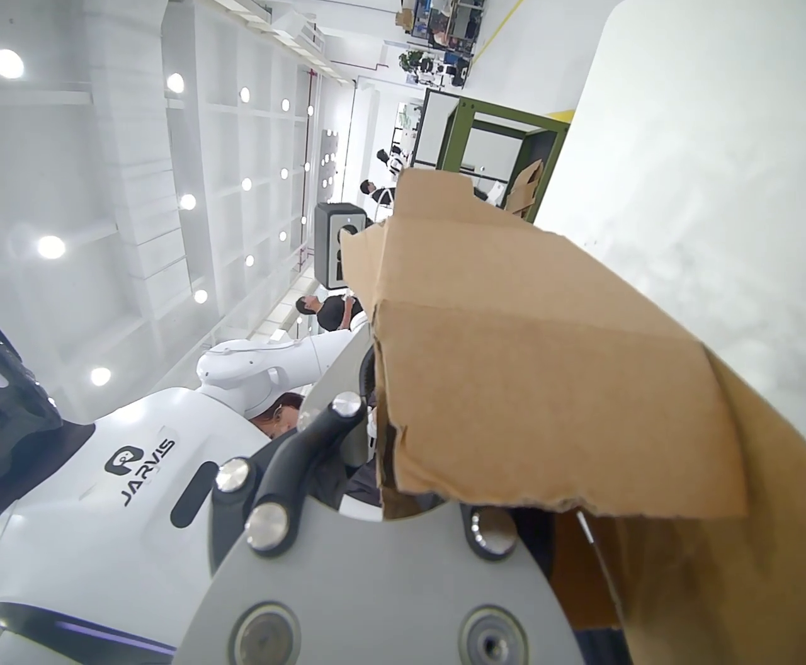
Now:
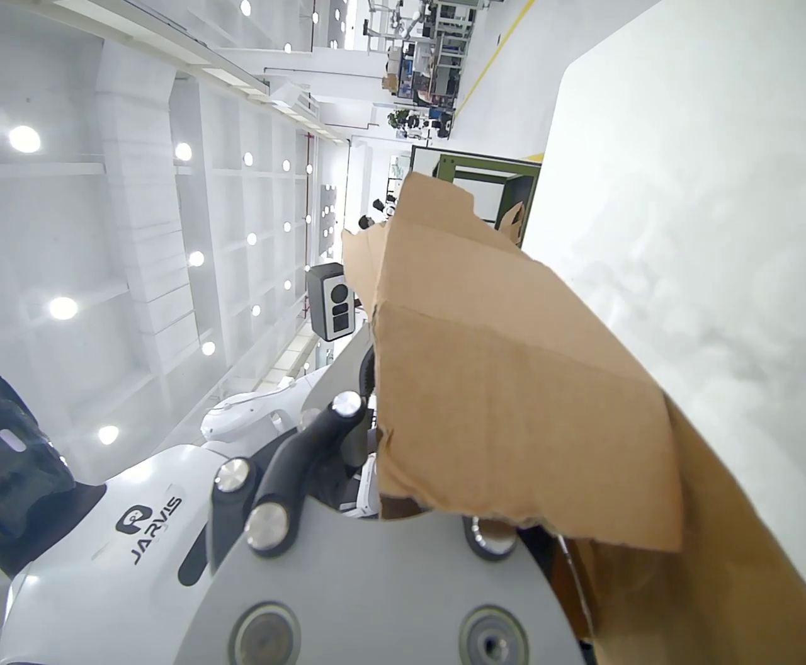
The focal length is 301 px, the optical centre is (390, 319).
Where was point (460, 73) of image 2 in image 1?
[482, 16]
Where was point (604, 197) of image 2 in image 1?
[644, 154]
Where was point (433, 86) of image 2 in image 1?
[451, 27]
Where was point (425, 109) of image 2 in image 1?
[441, 53]
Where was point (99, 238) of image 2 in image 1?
[86, 174]
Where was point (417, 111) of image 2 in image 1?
[432, 54]
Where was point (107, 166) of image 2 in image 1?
[94, 96]
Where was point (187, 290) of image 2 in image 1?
[178, 235]
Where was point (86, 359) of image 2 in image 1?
[76, 300]
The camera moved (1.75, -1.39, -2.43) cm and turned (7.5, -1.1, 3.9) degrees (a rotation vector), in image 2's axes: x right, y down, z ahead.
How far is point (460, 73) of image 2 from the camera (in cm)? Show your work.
Same point in image 1: (482, 16)
Lens distortion: too large to triangulate
Depth by eye ≈ 450.3 cm
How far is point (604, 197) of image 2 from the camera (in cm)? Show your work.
Same point in image 1: (644, 154)
Lens distortion: too large to triangulate
Depth by eye ≈ 37.4 cm
